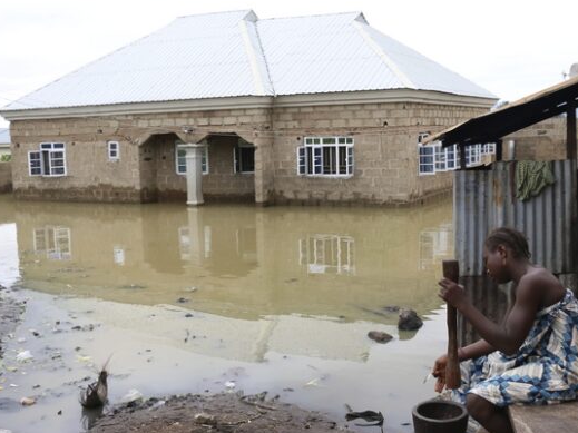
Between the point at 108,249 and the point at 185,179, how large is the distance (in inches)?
383

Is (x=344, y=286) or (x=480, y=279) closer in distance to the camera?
(x=480, y=279)

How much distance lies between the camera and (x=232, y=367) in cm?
743

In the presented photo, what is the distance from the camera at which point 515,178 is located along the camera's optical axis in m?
6.32

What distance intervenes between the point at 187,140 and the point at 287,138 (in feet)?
10.8

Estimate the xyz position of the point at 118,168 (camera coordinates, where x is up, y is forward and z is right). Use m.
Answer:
(1.68, 24.57, -5.98)

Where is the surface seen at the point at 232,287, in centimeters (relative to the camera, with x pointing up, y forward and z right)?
(-116, 1145, -93)

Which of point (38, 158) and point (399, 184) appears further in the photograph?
point (38, 158)

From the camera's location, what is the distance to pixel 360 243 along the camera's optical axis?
50.5ft

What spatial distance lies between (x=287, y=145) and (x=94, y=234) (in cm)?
725

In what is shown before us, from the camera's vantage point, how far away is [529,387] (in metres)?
3.87

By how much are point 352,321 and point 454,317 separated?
4.84m

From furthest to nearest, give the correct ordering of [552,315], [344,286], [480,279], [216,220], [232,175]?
1. [232,175]
2. [216,220]
3. [344,286]
4. [480,279]
5. [552,315]

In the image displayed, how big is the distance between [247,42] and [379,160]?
718 centimetres

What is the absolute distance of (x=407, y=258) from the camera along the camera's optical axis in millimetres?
13469

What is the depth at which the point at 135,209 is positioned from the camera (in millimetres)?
22604

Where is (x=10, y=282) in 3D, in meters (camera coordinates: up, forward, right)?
(-1.15, 12.19, -4.86)

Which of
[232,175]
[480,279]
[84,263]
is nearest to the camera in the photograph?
[480,279]

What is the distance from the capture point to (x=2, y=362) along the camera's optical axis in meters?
7.74

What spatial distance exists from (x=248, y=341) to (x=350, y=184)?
1360 cm

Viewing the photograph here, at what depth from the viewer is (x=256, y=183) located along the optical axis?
2205cm

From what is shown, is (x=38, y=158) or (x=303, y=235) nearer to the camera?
(x=303, y=235)

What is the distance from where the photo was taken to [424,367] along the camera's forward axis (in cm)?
726
